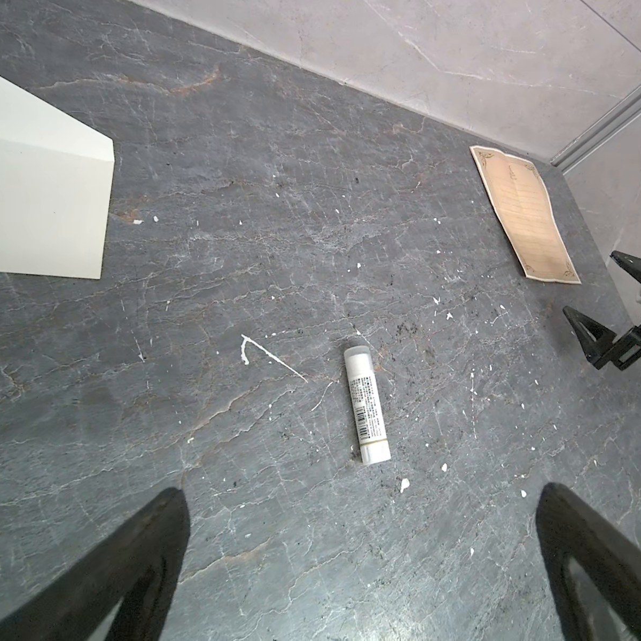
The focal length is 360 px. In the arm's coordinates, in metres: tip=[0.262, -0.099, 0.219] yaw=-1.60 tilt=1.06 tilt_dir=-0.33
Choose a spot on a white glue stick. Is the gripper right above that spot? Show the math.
White glue stick: at (373, 442)
Going straight down, the gripper lands at: (224, 521)
Gap right in the image ≈ 0.109 m
Gap up in the image ≈ 0.055 m
Image right, in the arm's axes = (cos(yaw), sin(yaw)) = (cos(-1.60), sin(-1.60)) = (-0.029, -1.000)
Image up, in the arm's axes = (-sin(yaw), cos(yaw)) = (1.000, -0.029)
Move = gap right × image right + gap up × image up = 0.109 × (-0.029, -1.000) + 0.055 × (1.000, -0.029) = (0.052, -0.111) m
New position = tip + move = (0.262, -0.099) + (0.052, -0.111) = (0.314, -0.210) m
Distance to move = √(0.052² + (-0.111)²) = 0.123 m
Lined up (within 0.02 m)? 0.123 ≥ 0.02, so no
